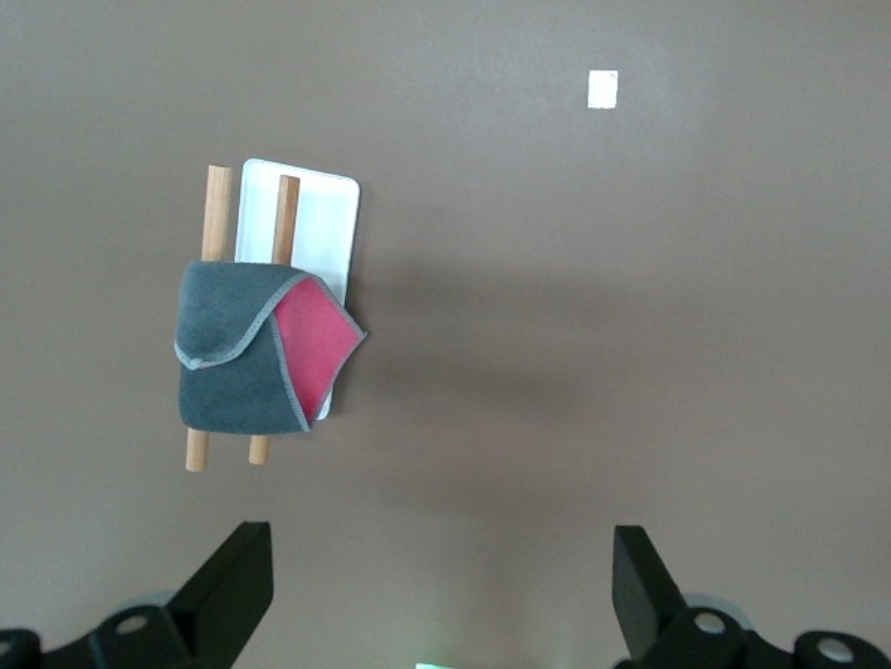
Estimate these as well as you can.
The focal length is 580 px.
fingertips—the cloth near 241,363 distance? Use mm. Answer: Distance from the fingertips to the cloth near 241,363: 316 mm.
